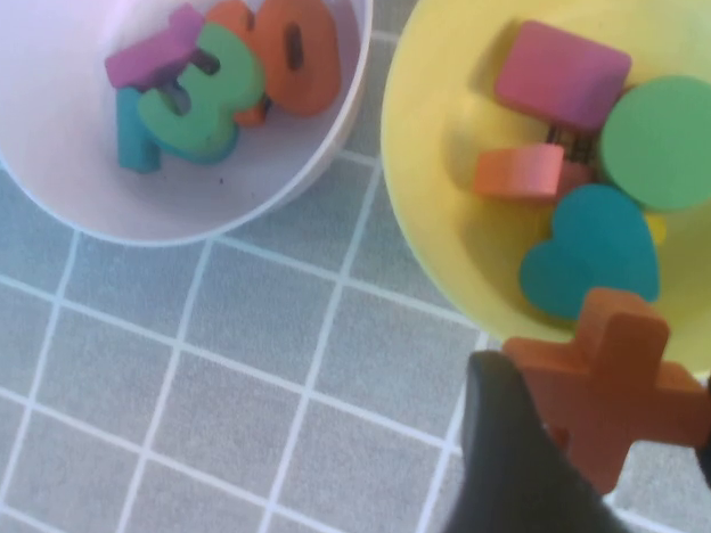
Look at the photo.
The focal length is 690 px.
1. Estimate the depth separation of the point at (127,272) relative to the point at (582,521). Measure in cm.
17.6 cm behind.
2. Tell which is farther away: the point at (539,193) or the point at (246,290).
I think the point at (246,290).
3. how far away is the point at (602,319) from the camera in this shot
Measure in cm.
About 11.7 cm.
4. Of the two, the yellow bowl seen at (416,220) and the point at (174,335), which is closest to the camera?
It looks like the yellow bowl seen at (416,220) is nearer.
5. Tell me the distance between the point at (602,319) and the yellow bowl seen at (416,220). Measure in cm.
That's roughly 7.1 cm.
